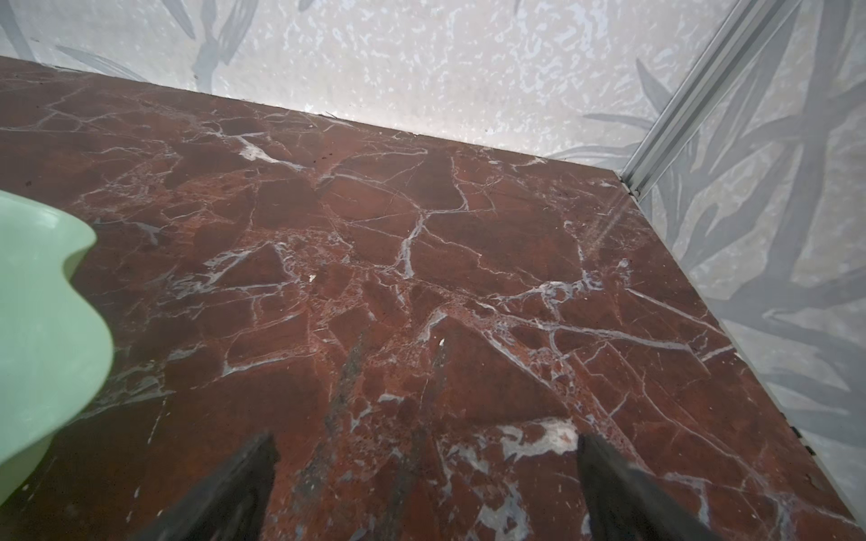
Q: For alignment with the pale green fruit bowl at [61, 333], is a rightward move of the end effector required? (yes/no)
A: no
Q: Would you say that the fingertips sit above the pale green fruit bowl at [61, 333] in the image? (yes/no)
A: no
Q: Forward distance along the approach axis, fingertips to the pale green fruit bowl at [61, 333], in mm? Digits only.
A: 33
